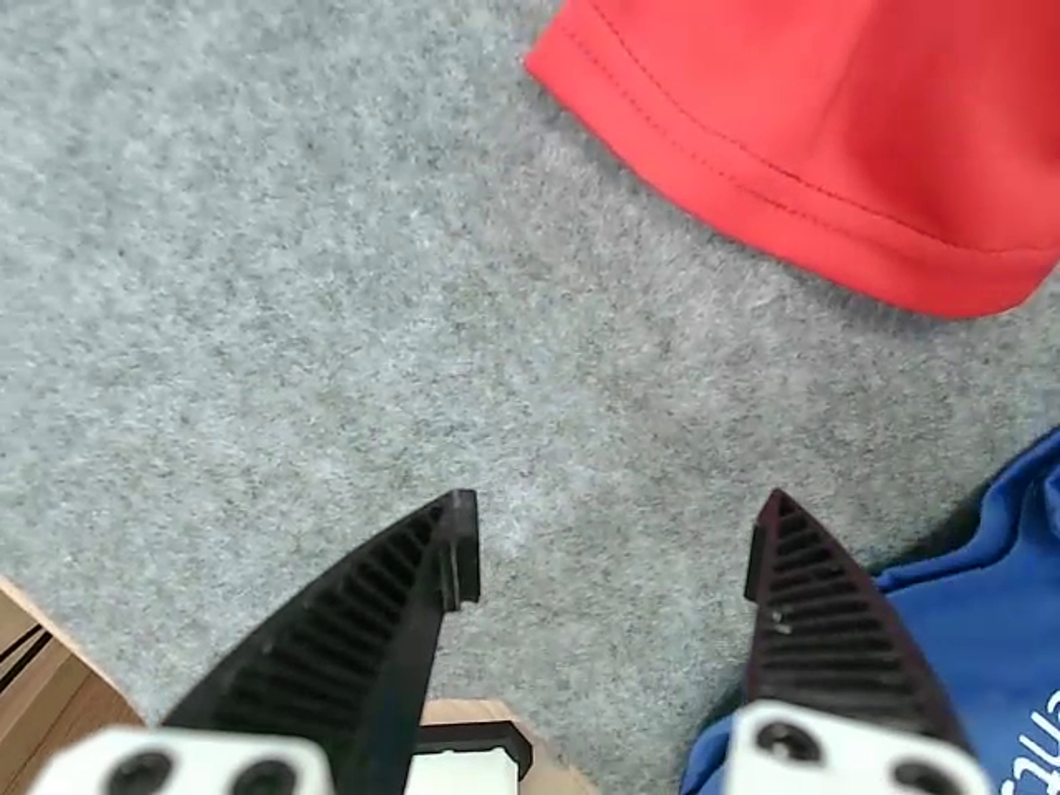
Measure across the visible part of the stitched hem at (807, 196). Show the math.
Actual span ≈ 13.2 cm
Opposite edges: (532, 52), (1013, 304)
Apparent span = √((1013 − 532)² + (304 − 52)²) = 543 px
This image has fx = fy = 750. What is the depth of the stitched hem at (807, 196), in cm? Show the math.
Distance from the camera = focal length × actual span ÷ apparent span = 750 × 13.2 ÷ 543 = 18.2 cm
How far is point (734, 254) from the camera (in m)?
0.19
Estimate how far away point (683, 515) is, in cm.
21.0
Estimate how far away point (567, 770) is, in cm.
24.1
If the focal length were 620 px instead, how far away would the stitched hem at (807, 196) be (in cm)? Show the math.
Distance from the camera = focal length × actual span ÷ apparent span = 620 × 13.2 ÷ 543 = 15.1 cm
